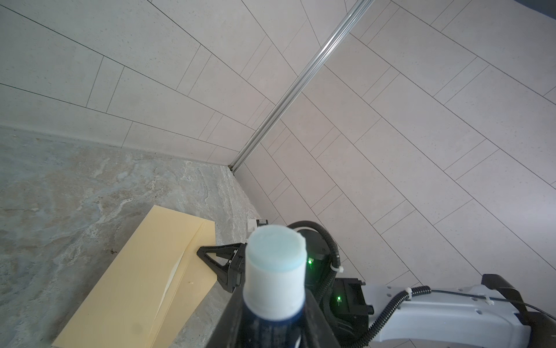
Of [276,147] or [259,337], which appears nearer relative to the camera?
[259,337]

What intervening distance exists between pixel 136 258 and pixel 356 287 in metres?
0.363

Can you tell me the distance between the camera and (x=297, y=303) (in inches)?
2.91

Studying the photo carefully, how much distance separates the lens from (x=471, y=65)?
0.547m

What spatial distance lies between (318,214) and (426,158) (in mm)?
380

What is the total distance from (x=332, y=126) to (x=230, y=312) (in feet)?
2.450

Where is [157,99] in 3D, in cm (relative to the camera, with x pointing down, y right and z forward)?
(-21.8, -30.1, 52.6)

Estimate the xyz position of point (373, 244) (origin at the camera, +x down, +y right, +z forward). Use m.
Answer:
(0.188, 0.359, 0.660)

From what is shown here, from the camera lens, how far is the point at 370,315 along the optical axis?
0.275m

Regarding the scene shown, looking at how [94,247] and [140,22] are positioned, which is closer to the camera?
[94,247]

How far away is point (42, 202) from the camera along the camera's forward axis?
0.333 metres

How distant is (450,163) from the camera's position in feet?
1.862

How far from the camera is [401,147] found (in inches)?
24.61

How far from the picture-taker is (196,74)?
1.776 feet

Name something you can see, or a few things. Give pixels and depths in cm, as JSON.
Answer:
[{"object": "envelope", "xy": [144, 270], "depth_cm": 30.9}, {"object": "uncapped glue stick", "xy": [275, 265], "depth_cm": 6.9}]

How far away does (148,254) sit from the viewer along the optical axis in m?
0.329

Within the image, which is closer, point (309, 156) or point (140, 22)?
point (140, 22)

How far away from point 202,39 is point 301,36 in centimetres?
33.7
